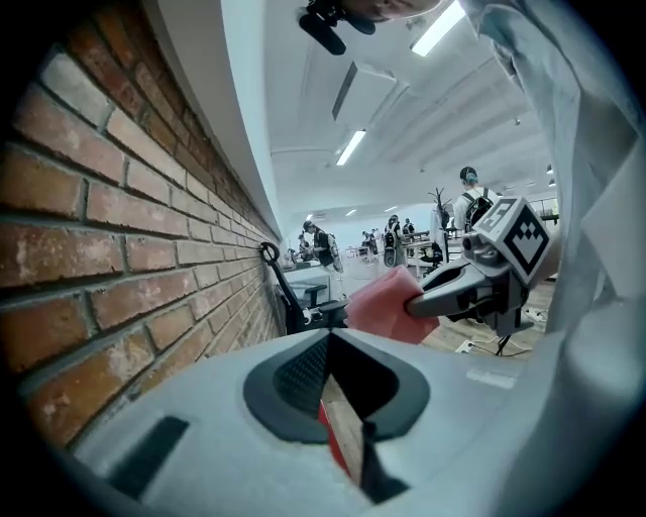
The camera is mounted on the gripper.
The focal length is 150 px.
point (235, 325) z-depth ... 0.43 m
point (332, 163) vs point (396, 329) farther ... Point (332, 163)
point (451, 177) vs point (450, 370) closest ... Point (450, 370)
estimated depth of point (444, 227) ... 2.34 m
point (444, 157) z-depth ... 3.23 m
